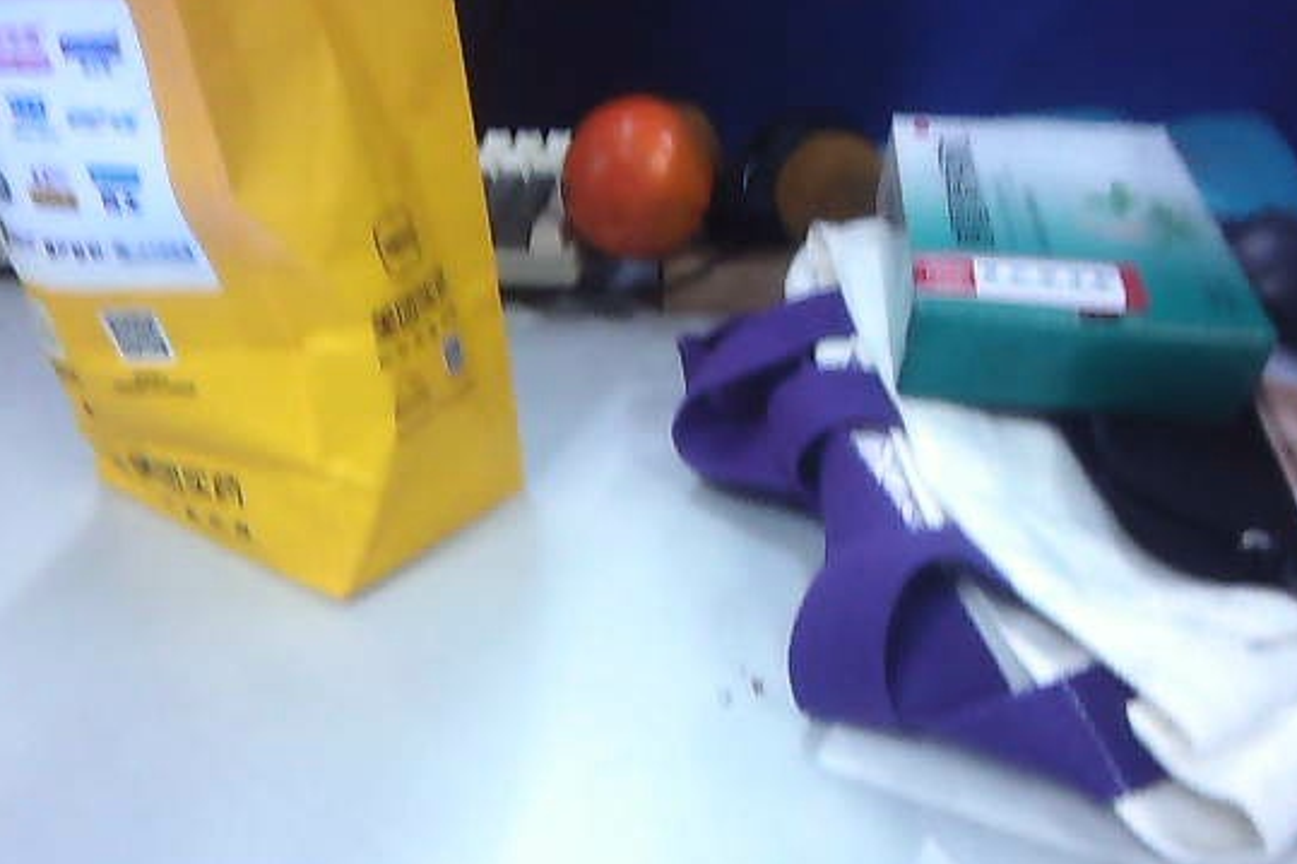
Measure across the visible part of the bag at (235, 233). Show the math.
Real span ≈ 15.4 cm
Edges: (16, 268), (480, 194)
Span in the image = √((480 − 16)² + (268 − 194)²) = 470 px
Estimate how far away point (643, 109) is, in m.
0.55
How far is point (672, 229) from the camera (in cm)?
55.1
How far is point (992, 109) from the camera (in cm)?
65.3
